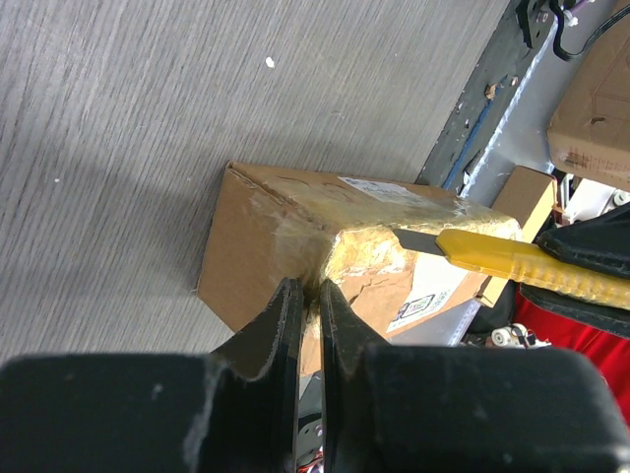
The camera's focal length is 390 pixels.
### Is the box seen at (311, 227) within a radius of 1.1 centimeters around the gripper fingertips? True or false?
False

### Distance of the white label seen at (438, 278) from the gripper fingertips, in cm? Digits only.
10.6

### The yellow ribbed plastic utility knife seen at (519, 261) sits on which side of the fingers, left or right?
right

